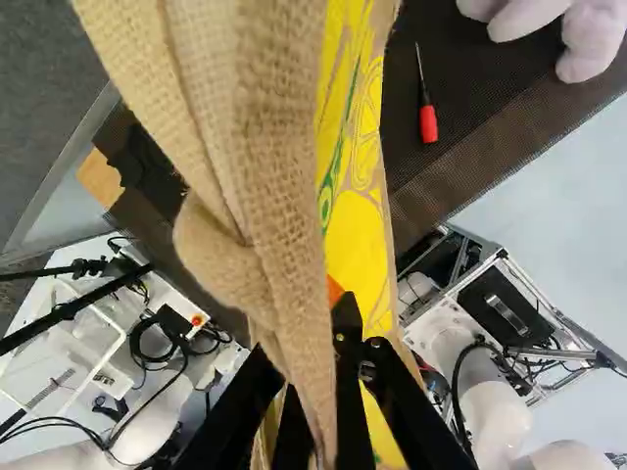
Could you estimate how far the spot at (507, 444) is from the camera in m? Its depth is about 0.429 metres.
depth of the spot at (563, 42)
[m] Around 0.391 metres.
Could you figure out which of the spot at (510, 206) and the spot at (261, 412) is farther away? The spot at (510, 206) is further.
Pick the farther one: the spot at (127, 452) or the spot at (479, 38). It's the spot at (127, 452).
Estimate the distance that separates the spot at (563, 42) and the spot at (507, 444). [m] Straight line: 0.748 metres.
